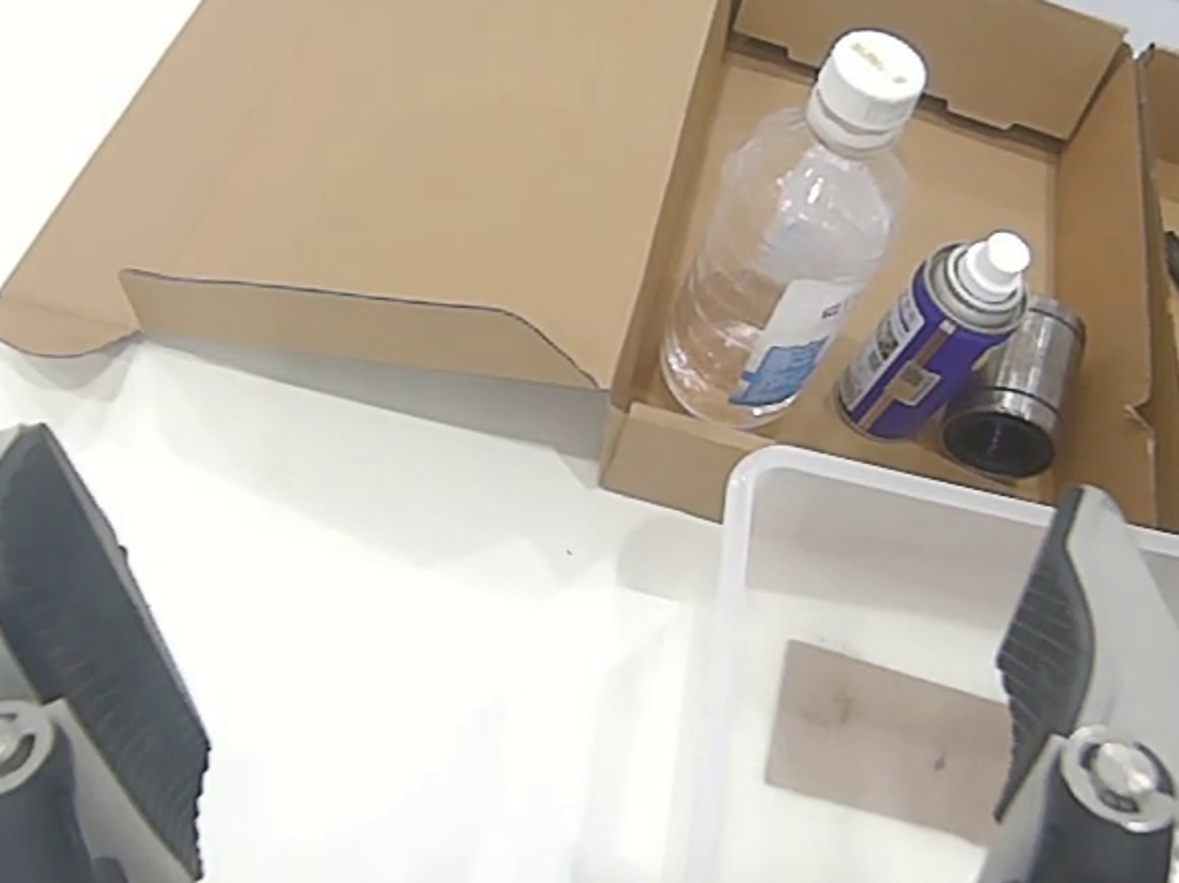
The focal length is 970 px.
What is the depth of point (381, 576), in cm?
38.6
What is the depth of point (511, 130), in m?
0.443
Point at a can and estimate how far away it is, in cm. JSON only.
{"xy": [1003, 424], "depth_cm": 41.1}
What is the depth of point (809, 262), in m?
0.332
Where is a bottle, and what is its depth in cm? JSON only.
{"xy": [805, 201], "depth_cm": 31.9}
